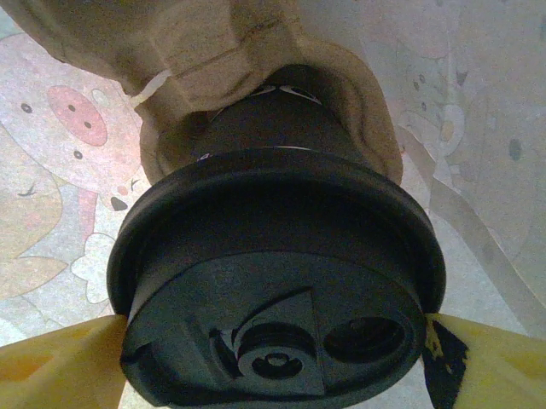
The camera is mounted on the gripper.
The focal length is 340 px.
The spot at pixel (449, 235) and the takeout coffee located at (273, 282): which is further from the camera?
The spot at pixel (449, 235).
How far back from the lens is the beige pulp carrier located at (214, 60), in cm?
11.6 cm.
Give me the depth of the spot at pixel (187, 274). Measure in cm.
6.7 cm.
How far into the scene is the spot at pixel (299, 291), counting from the camera, in cm?
6.9 cm.
Depth estimate for the spot at pixel (283, 50), please. Measure in cm.
11.5 cm.
How far apart are the spot at pixel (291, 257) and the takeout coffee located at (273, 282) in real space, point to point, in cm?
0.8 cm.
Camera-to-spot at pixel (217, 229) range, in cm?
6.8 cm.
